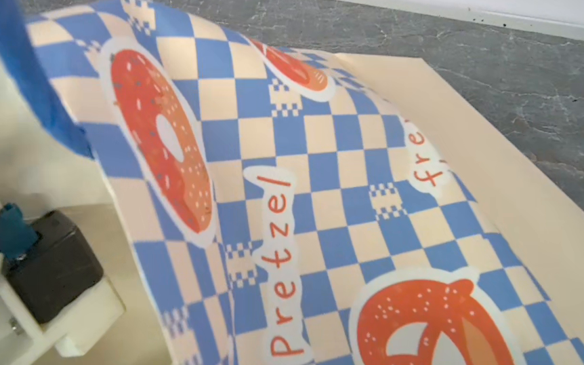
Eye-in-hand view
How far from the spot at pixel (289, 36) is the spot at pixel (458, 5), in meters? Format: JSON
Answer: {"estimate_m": 0.188}
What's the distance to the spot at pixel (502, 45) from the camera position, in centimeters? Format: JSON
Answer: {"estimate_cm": 50.0}
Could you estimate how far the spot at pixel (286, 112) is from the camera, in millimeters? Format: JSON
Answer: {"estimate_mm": 208}
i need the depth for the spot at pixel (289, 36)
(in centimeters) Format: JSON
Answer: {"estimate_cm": 52.6}
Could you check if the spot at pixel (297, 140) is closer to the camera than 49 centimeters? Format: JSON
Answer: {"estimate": true}
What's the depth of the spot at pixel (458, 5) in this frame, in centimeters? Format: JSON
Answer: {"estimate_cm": 53.9}
